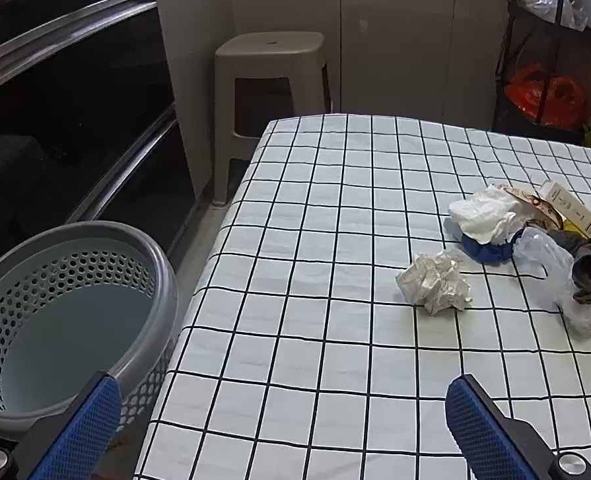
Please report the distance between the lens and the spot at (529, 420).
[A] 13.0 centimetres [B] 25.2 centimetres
B

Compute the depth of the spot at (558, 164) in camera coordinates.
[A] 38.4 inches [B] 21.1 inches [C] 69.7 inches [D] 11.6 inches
B

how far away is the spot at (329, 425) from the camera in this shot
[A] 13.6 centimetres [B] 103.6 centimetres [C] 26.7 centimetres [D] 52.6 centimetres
C

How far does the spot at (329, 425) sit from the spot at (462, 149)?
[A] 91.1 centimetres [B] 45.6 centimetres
B

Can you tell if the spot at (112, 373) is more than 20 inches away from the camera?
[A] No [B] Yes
A

